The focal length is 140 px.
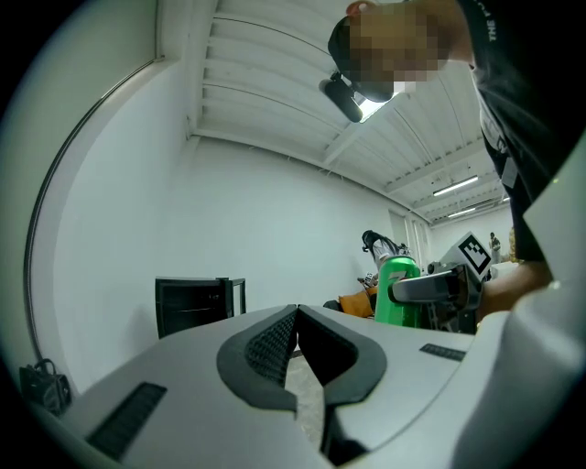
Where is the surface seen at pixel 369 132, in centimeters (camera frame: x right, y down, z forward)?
(111.7, -149.9, 161.4)

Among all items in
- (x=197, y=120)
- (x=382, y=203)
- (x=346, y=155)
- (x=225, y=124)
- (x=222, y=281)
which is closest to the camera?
(x=222, y=281)

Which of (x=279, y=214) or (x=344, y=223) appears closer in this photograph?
(x=279, y=214)

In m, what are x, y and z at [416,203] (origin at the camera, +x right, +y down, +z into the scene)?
(3.988, -0.987, 3.583)

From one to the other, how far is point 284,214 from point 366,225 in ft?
5.52

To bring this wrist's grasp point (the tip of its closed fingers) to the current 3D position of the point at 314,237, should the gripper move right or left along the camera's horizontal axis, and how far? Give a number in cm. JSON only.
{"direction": "right", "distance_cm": 28.6}

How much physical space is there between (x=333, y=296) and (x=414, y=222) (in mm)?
4512

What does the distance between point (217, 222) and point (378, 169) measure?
9.701 feet

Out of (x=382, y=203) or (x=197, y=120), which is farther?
(x=382, y=203)

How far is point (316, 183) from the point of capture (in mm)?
2149

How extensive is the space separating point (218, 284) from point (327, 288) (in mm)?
1498

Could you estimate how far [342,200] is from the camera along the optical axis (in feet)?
7.64

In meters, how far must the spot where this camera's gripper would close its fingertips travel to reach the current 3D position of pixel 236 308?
0.95

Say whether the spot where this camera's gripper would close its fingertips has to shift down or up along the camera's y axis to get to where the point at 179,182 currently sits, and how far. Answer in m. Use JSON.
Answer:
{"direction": "up", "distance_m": 0.642}

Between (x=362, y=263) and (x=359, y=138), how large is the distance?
2.03 m

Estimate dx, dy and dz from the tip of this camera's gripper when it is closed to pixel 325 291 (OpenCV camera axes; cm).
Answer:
(43.3, 74.3, 169.0)

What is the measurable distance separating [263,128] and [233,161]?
2.066 feet

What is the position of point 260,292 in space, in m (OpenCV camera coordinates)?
(-0.369, 0.656, 1.457)

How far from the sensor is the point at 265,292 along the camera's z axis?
4.862 feet

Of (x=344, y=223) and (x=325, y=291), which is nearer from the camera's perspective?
(x=325, y=291)

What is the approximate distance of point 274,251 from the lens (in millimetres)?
1630

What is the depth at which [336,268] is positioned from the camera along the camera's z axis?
6.431 feet

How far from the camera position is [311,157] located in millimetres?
1992

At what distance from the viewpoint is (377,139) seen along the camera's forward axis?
5.627 ft

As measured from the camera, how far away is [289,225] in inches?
70.43

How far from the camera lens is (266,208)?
1702mm

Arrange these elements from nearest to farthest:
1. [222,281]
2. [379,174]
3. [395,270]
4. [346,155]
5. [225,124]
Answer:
[395,270] → [222,281] → [225,124] → [346,155] → [379,174]
